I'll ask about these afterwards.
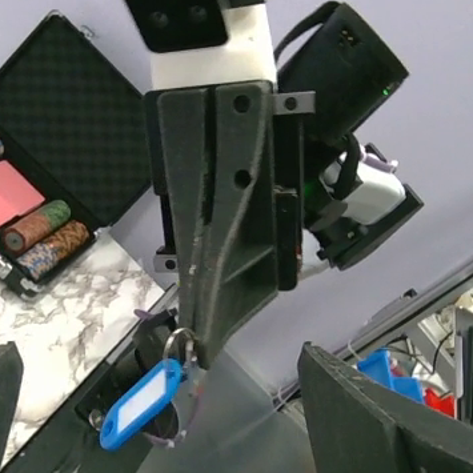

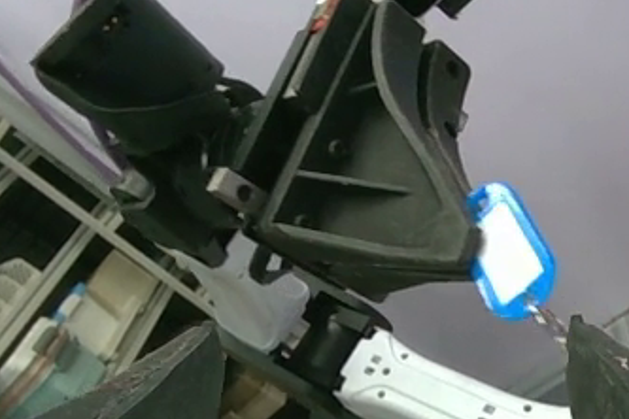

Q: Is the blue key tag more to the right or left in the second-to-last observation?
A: left
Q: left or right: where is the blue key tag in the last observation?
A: right
